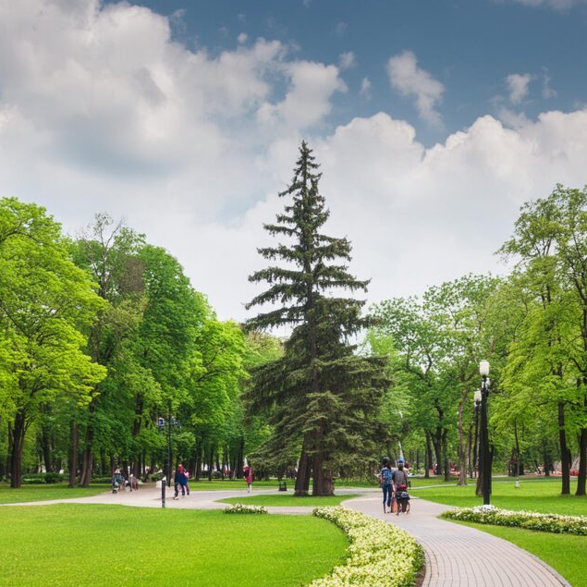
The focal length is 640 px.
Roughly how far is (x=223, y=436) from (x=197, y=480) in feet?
18.1

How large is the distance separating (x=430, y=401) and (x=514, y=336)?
45.2 feet

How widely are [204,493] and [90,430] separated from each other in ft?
29.1

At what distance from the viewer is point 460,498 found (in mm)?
32294

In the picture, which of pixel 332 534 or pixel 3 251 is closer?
pixel 332 534

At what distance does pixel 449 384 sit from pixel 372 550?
40645mm

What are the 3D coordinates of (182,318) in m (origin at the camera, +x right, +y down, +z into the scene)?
(-7.91, 1.78, 45.93)

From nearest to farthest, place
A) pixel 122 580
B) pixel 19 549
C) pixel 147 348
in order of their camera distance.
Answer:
pixel 122 580
pixel 19 549
pixel 147 348

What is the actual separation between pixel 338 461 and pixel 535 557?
19.9 metres

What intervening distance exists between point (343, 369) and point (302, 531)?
17.0 m

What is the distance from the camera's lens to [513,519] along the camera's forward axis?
18.8m

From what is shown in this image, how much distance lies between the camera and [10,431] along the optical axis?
47833 mm

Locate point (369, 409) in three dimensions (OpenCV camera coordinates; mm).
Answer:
(4038, 6162, 34493)

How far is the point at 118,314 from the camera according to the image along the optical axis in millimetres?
40781

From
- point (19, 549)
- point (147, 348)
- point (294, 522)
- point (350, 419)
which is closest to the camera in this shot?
point (19, 549)

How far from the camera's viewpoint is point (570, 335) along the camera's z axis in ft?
118

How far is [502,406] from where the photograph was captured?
1424 inches

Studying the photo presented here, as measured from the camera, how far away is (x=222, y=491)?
1665 inches

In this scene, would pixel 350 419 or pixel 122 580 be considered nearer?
pixel 122 580

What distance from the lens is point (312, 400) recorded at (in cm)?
3265

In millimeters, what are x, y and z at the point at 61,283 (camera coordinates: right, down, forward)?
(-13400, -585, 37146)

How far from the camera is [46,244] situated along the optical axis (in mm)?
37606

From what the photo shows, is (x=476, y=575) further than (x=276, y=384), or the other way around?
(x=276, y=384)
